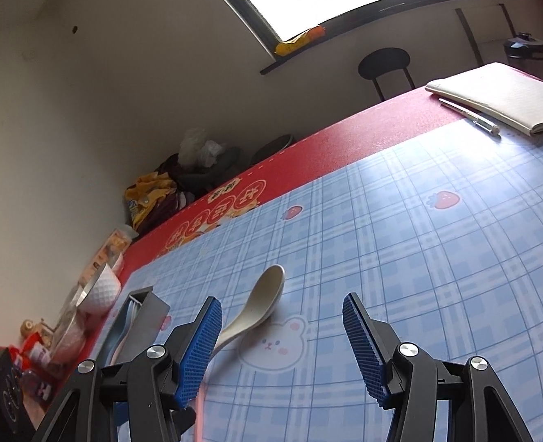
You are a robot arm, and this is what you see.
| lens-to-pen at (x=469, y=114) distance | 8.8 inches. |
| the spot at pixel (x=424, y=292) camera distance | 5.4 inches. |
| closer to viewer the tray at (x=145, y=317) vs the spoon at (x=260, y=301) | The spoon. |
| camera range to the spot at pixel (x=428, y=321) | 4.8 inches. |
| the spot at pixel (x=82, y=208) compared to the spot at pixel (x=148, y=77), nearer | The spot at pixel (x=82, y=208). |
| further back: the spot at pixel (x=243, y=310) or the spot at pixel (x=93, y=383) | The spot at pixel (x=243, y=310). |
